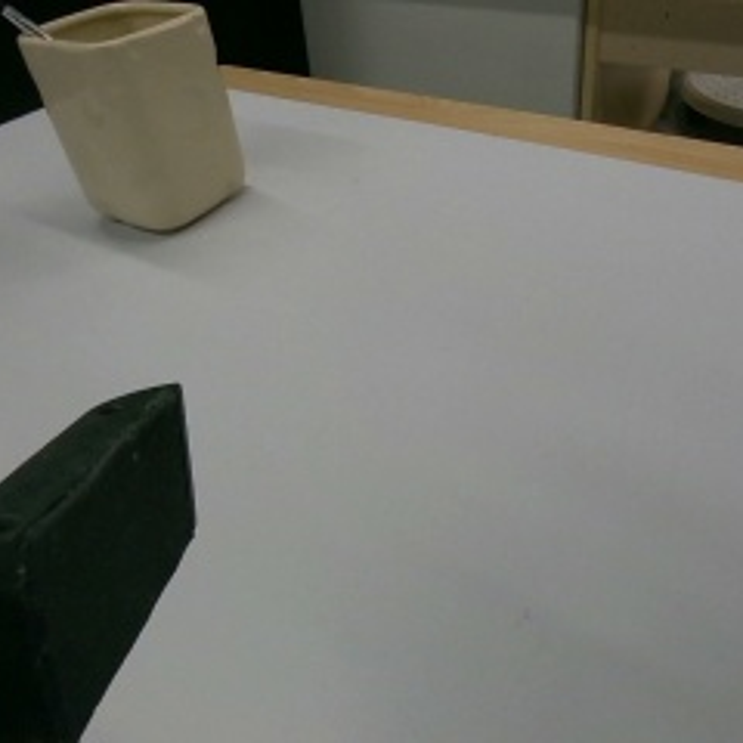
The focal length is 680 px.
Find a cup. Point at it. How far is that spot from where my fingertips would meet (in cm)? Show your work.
Where the fingertips would meet: pixel (473, 410), depth ≈ 11.2 cm
Cup: pixel (122, 69), depth ≈ 33.2 cm
Forward = object depth - fingertip depth = 33.2 - 11.2 = 22.0 cm
Right of the fingertips ≈ -15.6 cm
Down from the fingertips ≈ -15.6 cm
Distance = √(forward² + right² + down²) = √(22.0² + (-15.6)² + (-15.6)²) = 31.2 cm
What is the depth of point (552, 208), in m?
0.38
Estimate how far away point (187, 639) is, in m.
0.20
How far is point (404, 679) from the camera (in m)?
0.19
